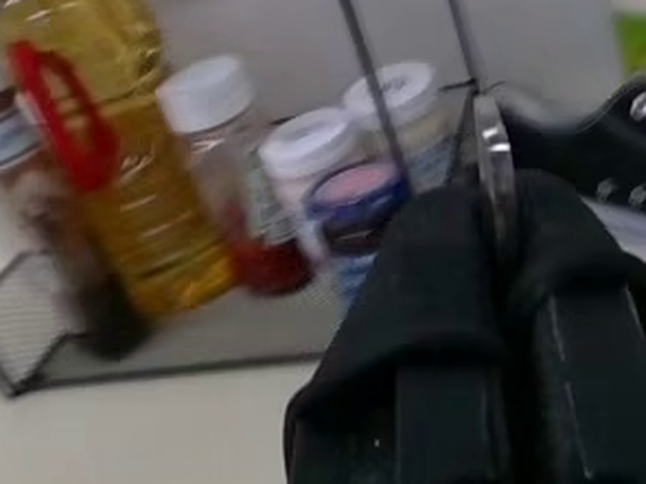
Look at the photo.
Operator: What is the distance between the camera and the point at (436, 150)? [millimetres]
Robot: 524 mm.
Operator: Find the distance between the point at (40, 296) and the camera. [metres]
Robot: 0.576 m.
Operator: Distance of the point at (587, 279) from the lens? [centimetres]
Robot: 7.2 cm.
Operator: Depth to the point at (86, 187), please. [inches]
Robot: 21.5 in.
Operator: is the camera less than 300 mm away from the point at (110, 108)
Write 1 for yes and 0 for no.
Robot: 0
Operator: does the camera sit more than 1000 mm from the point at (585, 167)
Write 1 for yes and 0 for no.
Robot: 0
